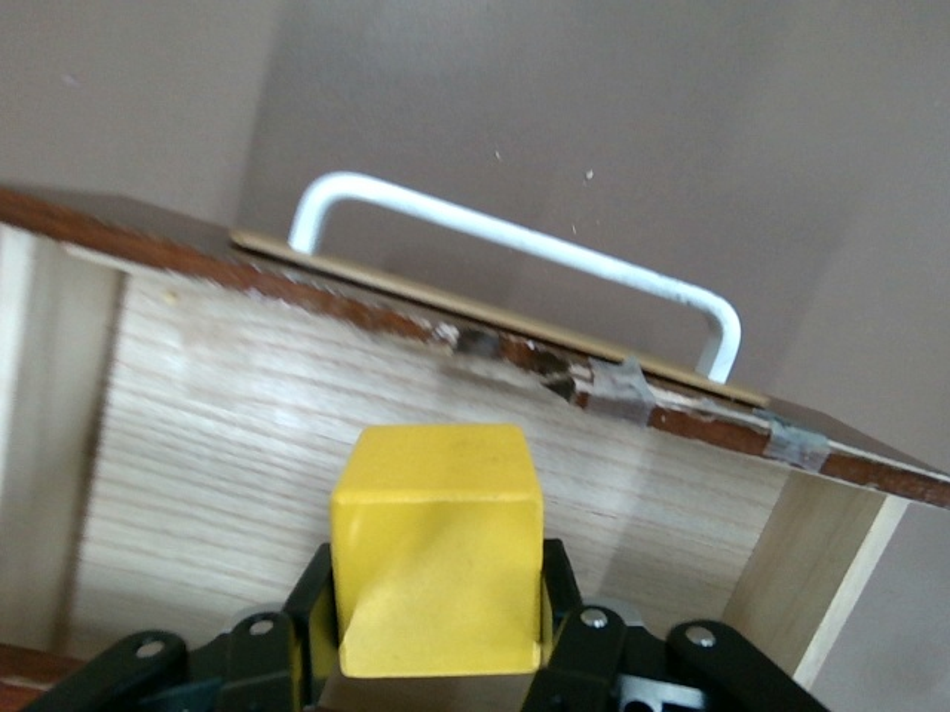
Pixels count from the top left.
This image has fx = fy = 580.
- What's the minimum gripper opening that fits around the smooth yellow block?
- About 0.049 m.
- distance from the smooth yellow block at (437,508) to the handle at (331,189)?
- About 0.112 m.
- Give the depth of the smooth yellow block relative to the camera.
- About 0.134 m.
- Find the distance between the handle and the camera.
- About 0.187 m.
